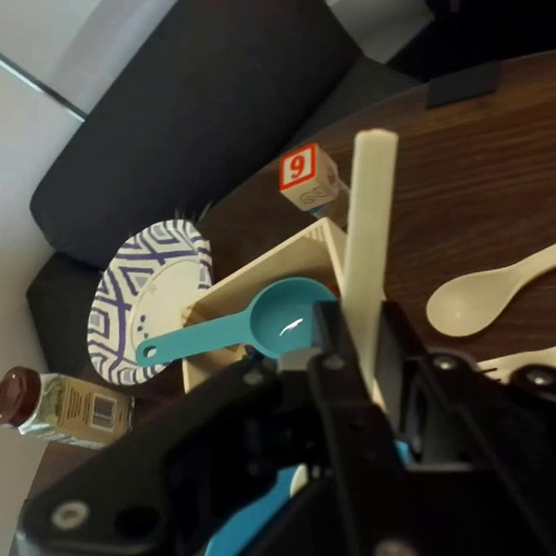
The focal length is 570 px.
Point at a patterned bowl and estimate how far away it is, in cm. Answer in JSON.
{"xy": [157, 275], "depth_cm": 53.4}
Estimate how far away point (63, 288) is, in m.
1.508
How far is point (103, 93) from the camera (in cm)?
147.6
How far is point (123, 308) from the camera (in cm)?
52.9
